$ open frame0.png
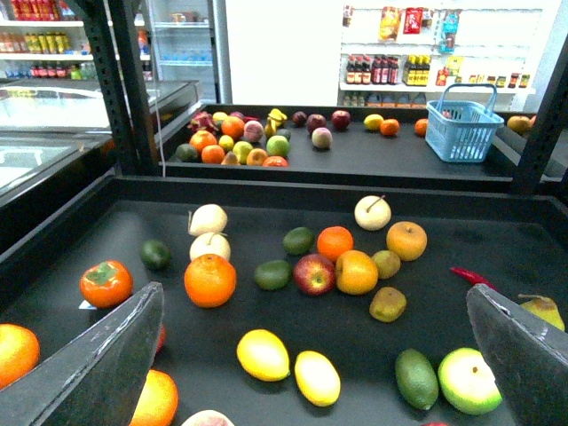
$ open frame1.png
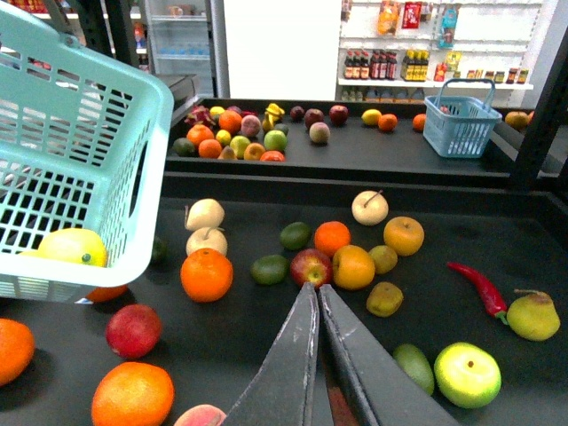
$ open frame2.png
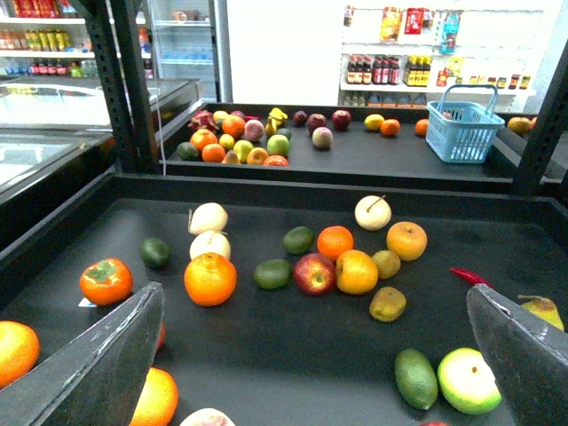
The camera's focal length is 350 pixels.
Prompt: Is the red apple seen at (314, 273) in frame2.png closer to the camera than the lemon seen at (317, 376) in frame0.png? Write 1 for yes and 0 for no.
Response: 0

